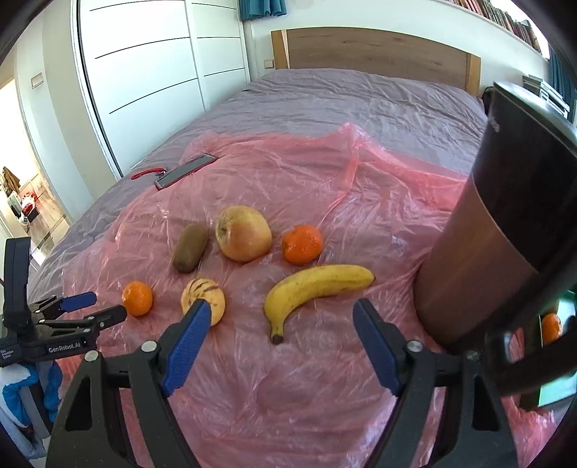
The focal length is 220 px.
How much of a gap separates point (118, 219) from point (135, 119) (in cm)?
74.1

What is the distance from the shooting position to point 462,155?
424mm

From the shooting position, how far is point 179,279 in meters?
0.27

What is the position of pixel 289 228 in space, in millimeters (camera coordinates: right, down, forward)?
(9, -18, 293)

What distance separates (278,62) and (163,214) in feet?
5.42

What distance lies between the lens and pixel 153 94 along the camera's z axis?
78.9 centimetres

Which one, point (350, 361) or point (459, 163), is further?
point (459, 163)

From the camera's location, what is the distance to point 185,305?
217 mm

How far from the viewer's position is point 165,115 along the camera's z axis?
909 millimetres

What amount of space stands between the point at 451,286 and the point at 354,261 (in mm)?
118

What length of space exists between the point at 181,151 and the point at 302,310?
0.57 metres

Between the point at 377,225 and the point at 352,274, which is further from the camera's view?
the point at 377,225

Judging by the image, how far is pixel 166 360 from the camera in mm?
65

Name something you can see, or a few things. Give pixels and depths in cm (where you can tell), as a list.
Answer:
- tangerine (137, 298): 22.9 cm
- striped fruit (202, 290): 21.0 cm
- orange fruit (551, 327)
- wooden headboard (379, 50)
- tall brown cylinder (487, 234)
- banana (325, 283): 22.0 cm

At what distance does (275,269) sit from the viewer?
0.25 m

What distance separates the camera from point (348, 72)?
1.00 metres

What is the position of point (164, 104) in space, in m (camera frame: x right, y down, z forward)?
(-0.613, -0.722, 0.878)

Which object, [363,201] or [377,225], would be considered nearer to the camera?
[377,225]
